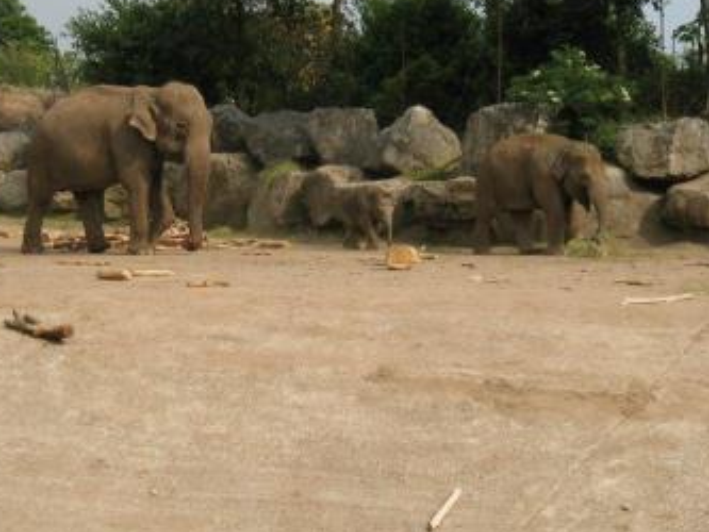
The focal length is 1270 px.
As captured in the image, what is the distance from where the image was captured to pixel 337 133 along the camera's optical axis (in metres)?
18.2

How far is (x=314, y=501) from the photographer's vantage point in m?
5.66

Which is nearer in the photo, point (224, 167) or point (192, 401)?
point (192, 401)

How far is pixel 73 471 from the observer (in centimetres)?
598

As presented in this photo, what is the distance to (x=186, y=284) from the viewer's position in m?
9.64

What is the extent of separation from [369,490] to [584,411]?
4.15 ft

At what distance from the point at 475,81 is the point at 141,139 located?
735 centimetres

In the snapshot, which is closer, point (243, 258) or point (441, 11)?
point (243, 258)

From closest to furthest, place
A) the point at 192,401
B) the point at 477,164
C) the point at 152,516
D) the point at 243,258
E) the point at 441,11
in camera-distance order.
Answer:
1. the point at 152,516
2. the point at 192,401
3. the point at 243,258
4. the point at 477,164
5. the point at 441,11

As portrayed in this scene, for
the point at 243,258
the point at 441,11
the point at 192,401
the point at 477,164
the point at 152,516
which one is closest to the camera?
the point at 152,516

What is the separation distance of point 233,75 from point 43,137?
9.07 m

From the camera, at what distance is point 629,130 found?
15754mm

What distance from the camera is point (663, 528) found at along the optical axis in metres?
5.36

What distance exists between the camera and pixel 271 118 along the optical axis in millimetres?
19099

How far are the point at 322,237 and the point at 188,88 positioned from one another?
3569 millimetres

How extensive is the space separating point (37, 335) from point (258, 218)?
35.7 feet

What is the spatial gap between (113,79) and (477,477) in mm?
19306

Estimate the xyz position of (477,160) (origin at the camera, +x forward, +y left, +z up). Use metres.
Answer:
(16.87, -1.63, 1.40)

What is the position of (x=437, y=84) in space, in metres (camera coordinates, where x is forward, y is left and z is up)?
(20.10, -1.31, 2.88)

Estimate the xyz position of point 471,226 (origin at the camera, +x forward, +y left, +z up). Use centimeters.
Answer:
(1662, -152, 52)

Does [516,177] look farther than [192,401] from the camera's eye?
Yes

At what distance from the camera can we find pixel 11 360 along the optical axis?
23.2 ft

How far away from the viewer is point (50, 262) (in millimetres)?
12288
